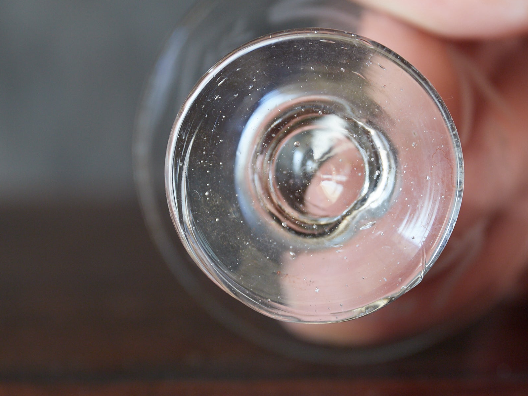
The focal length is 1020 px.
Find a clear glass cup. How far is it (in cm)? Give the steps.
Location: (317, 166)
Edges: (164, 47), (486, 305)
Apparent size = √((486 - 164)² + (305 - 47)²) = 413 px
Actual size ≈ 5.5 cm
Depth = focal length × actual size / apparent size = 1020 × 5.5 / 413 = 13.6 cm
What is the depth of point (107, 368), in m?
0.175
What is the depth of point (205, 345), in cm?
18.6
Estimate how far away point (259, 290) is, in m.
0.131
